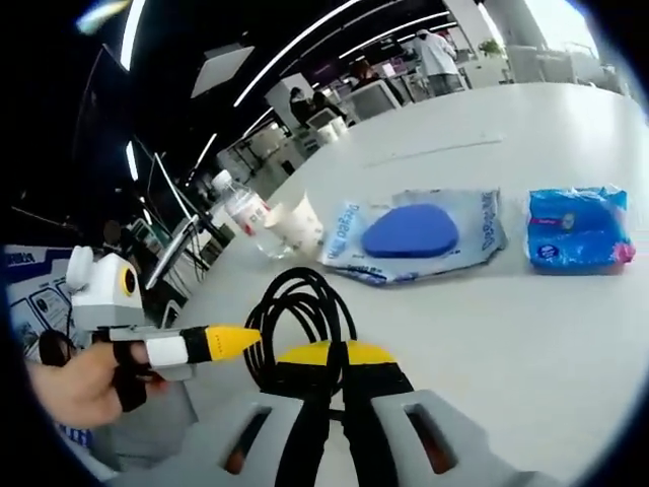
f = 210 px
I need to know whether the cup is too wide for fingers that open to 11 centimeters. Is it? Reply YES or NO.
=> NO
In the camera's frame, what displacement brings the bottle at <246, 208> to where the cup at <298, 227> is? Give left/right, up/down and forward/back. Give it in cm.
=> right by 9.0 centimeters, then down by 3.5 centimeters, then back by 4.1 centimeters
